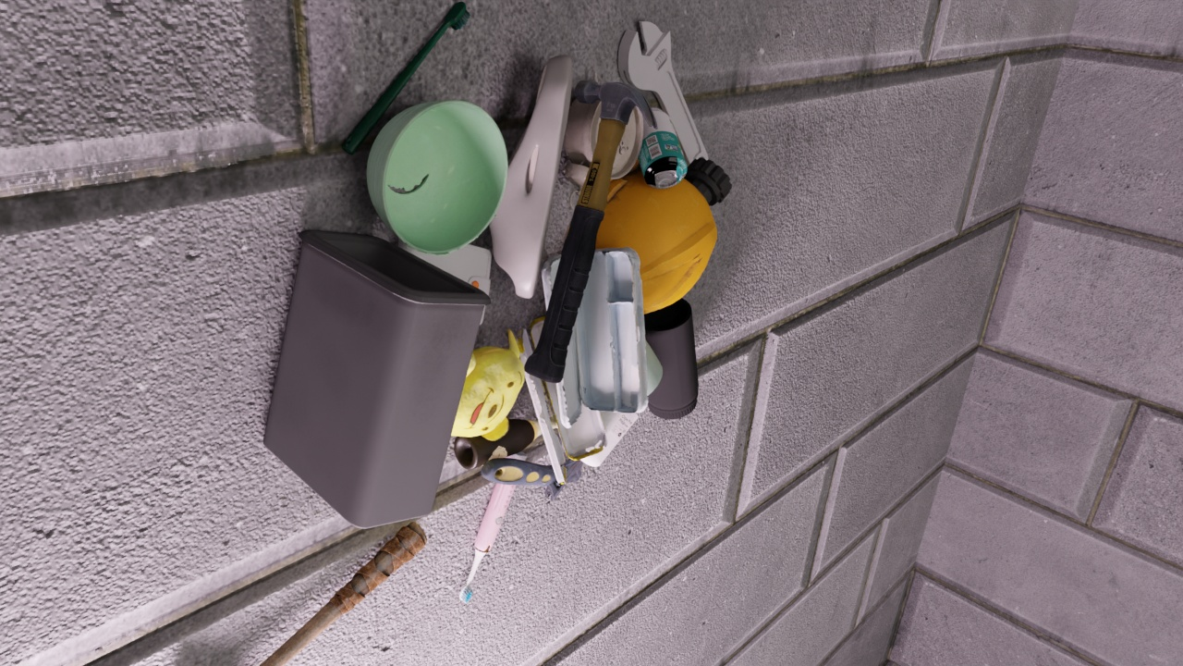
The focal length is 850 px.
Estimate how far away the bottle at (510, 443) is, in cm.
110.6
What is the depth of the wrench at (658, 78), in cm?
112.4
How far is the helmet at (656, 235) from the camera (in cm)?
111.7
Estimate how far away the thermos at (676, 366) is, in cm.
127.5
